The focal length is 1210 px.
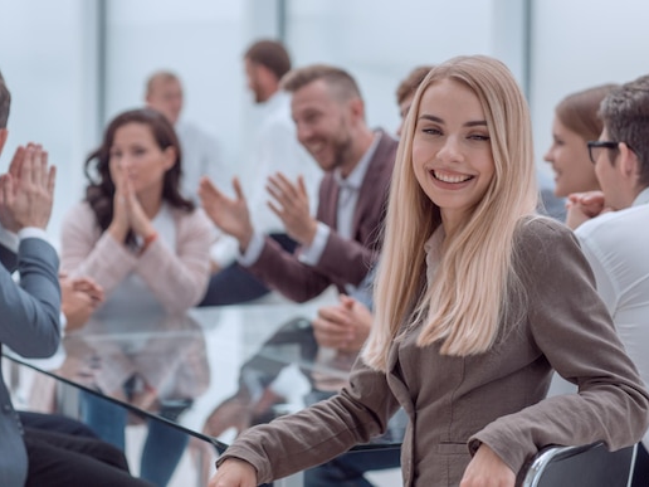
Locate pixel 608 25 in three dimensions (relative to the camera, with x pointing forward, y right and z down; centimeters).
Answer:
(390, 91, -70)

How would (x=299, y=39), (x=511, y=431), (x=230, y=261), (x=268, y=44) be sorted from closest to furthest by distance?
(x=511, y=431)
(x=230, y=261)
(x=268, y=44)
(x=299, y=39)

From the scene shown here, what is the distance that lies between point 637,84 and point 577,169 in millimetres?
613

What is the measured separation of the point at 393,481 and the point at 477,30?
3.18m

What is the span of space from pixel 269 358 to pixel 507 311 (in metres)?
1.61

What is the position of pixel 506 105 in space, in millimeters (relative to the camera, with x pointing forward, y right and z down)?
(1760, 264, -201)

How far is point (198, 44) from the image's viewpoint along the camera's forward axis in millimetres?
8817

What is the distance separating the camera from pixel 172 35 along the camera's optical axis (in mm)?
8957

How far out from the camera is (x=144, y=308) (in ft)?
13.4

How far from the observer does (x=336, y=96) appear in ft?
14.0

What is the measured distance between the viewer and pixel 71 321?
143 inches

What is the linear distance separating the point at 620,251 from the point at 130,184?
2.12 meters

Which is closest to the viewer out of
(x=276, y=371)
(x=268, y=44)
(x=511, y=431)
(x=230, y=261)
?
(x=511, y=431)

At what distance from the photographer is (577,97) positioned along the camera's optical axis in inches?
117

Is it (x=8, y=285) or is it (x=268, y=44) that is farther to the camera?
(x=268, y=44)

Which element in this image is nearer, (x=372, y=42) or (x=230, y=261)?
(x=230, y=261)

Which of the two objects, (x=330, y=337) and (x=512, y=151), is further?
(x=330, y=337)

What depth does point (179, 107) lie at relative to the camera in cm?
752

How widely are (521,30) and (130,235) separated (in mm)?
1869

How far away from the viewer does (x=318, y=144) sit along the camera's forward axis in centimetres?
420

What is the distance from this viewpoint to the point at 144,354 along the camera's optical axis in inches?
130

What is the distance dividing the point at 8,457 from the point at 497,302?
1.04 metres

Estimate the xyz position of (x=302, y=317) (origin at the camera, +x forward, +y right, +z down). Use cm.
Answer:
(415, -8, 25)
